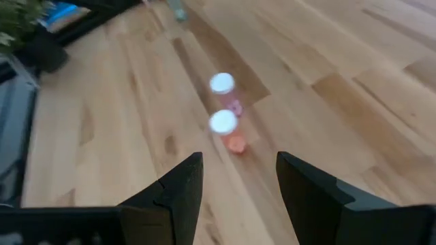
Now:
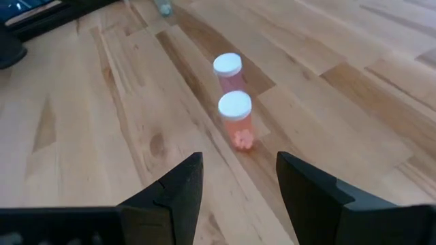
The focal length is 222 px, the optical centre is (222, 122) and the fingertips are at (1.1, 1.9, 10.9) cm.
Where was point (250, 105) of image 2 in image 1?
[236, 122]
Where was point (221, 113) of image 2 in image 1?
[213, 129]
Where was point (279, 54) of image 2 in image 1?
[277, 61]
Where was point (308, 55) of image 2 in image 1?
[302, 64]
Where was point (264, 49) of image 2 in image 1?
[264, 57]
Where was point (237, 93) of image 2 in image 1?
[226, 112]
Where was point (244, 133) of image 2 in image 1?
[237, 138]
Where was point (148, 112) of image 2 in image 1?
[164, 116]
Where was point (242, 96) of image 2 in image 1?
[229, 115]
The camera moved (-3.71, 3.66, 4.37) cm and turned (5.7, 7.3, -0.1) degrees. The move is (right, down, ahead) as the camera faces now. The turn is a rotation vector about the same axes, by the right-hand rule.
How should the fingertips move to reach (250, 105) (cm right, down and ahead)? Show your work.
Match in image 1: (236, 122)
Lens distortion: small
Without the rotation = (236, 122) rotated by (-5.7, -7.3, 0.1) degrees = (208, 144)
Shift in x = 208 - 250 = -42 px
Pixels from centre = 208 - 222 = -14 px
Depth = (focal length × move right - pixels from centre × move ahead) / shift = (222 × (-3.71) - (-14) × 4.37) / (-42) = (-823.62 - (-61.18)) / (-42) = -762.44 / (-42) = 18.2 cm
Right of the camera = (x - centre x) × depth / focal length = (250 - 222) × 18.2 / 222 = 2.3 cm
Down from the camera = (y - centre y) × depth / focal length = (105 - 122) × 18.2 / 222 = -1.4 cm
Offset = (right, down, depth) - fingertips = (2.3, -1.4, 18.2) - (1.1, 1.9, 10.9) = (1.2, -3.3, 7.3) cm
Would closing now pinch that exact spot? no
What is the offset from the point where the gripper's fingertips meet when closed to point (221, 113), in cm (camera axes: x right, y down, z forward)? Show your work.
Match in image 1: (213, 129)
Lens distortion: small
Without the rotation = (213, 129) rotated by (-5.7, -7.3, 0.1) degrees = (184, 151)
Shift in y = 151 - 113 = 38 px
Pixels from centre = 151 - 122 = 29 px
Depth = (focal length × move down - pixels from centre × move ahead) / shift = (222 × 3.66 - 29 × 4.37) / 38 = (812.52 - 126.73) / 38 = 685.79 / 38 = 18.0 cm
Right of the camera = (x - centre x) × depth / focal length = (221 - 222) × 18.0 / 222 = -0.1 cm
Down from the camera = (y - centre y) × depth / focal length = (113 - 122) × 18.0 / 222 = -0.7 cm
Offset = (right, down, depth) - fingertips = (-0.1, -0.7, 18.0) - (1.1, 1.9, 10.9) = (-1.2, -2.6, 7.1) cm
Would closing now pinch that exact spot? no
